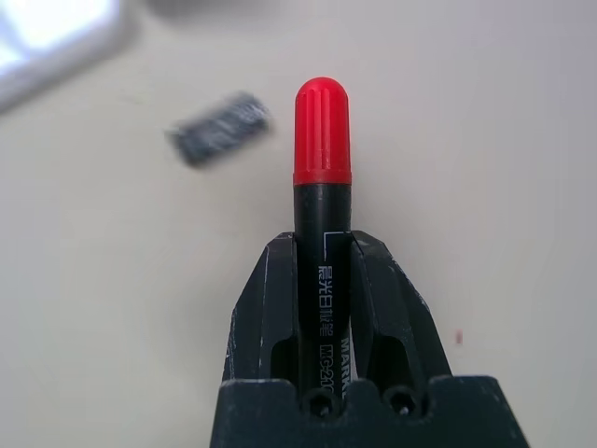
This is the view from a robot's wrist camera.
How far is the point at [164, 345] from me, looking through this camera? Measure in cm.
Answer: 17.5
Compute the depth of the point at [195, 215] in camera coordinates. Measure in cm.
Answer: 17.9
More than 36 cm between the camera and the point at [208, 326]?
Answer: no
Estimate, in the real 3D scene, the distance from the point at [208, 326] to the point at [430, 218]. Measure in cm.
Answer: 13.6
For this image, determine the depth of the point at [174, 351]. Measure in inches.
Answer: 6.9
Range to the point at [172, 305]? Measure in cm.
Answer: 17.6
